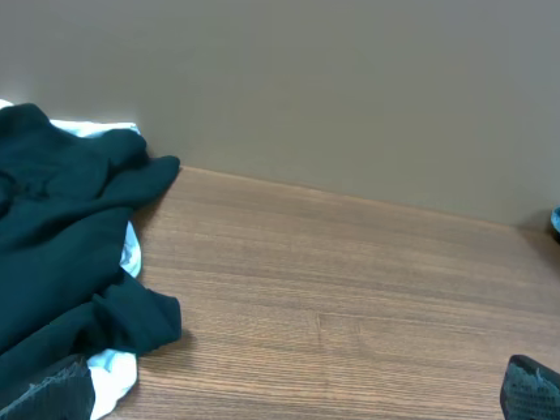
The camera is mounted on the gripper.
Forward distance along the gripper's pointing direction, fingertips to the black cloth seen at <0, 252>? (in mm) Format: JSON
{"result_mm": 192}
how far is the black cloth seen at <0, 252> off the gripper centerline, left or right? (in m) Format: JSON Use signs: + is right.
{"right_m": -0.217}
